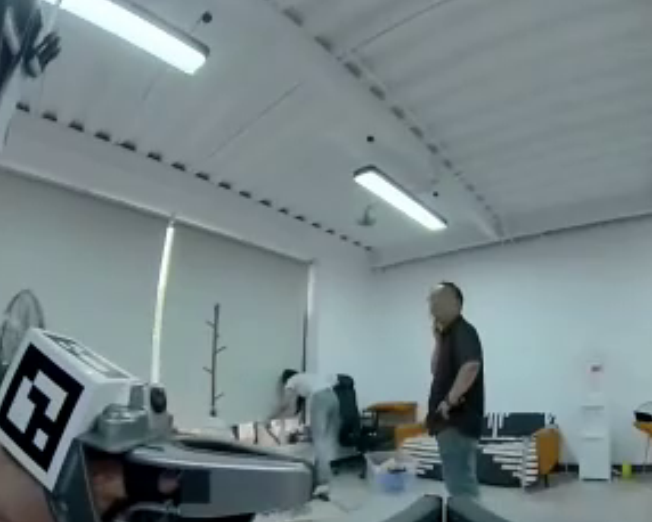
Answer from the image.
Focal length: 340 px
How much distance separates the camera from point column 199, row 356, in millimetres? Approximately 3136 mm.
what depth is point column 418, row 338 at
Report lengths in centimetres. Point column 418, row 338 sits about 389.1 cm away.
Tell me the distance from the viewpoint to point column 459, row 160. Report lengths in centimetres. I'd estimate 262.2 cm.
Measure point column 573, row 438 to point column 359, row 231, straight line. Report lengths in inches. About 128.1 in apart.
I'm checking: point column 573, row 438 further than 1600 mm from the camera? yes
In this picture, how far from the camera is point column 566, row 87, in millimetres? That's 1710 mm.
